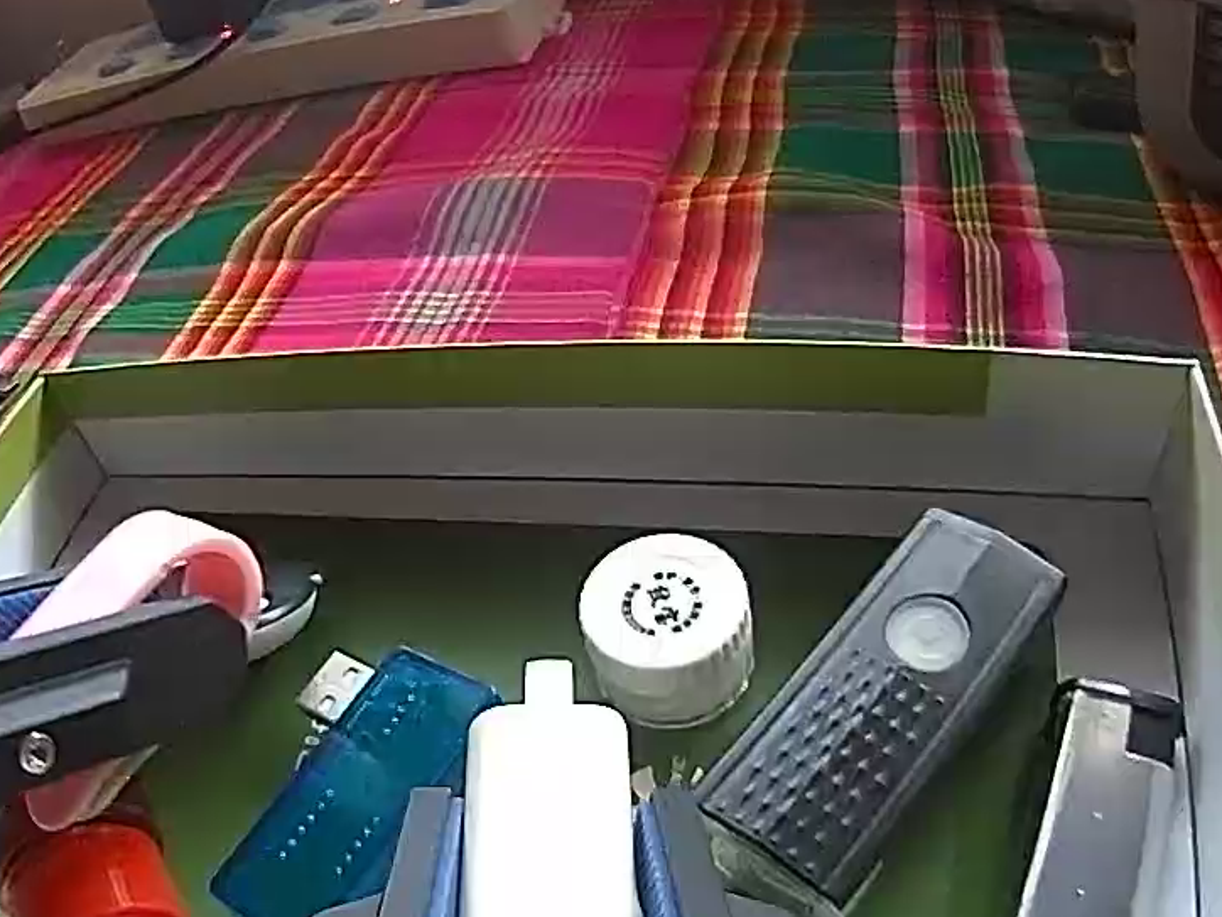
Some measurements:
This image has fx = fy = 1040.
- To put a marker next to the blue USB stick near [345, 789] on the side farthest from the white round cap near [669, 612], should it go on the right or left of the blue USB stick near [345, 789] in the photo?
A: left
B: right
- A
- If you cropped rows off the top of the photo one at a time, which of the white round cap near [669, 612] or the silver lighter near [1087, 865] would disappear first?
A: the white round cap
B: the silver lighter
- A
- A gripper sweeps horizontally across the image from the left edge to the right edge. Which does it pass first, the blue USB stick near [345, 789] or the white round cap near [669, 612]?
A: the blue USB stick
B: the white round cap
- A
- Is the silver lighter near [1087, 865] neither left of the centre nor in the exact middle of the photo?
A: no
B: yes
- B
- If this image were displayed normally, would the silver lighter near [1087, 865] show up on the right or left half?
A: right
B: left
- A
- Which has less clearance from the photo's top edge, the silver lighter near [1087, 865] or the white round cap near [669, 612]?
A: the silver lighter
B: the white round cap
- B
